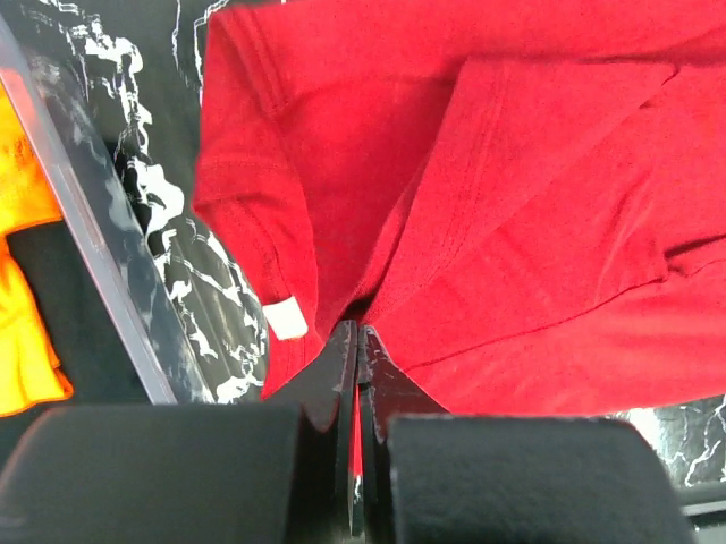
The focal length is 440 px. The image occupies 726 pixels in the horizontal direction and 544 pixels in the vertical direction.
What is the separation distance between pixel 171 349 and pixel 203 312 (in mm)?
33

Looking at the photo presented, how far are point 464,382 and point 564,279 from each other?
0.094m

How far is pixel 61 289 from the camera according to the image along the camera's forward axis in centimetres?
25.7

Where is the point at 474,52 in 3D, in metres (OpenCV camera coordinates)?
(0.059, -0.120, 0.235)

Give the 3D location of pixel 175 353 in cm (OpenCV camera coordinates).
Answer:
(-12.6, 5.1, 29.4)

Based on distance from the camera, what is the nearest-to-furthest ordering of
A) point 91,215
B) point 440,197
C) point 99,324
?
point 91,215, point 440,197, point 99,324

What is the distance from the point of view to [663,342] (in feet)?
0.949

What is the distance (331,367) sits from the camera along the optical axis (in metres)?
0.100

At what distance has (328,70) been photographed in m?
0.239

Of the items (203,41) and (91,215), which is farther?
(203,41)

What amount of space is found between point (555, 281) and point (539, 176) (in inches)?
3.11

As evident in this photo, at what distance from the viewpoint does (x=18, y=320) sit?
0.256 meters

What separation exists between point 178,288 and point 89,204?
0.350ft

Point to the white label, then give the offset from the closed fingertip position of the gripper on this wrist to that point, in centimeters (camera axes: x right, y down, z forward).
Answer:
(286, 320), offset (-4.7, 0.8, 12.9)

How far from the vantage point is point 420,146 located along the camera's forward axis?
0.240 m

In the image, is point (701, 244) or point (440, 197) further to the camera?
point (701, 244)

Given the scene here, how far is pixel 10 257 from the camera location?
0.825ft

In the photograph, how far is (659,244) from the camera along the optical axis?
27.0 cm
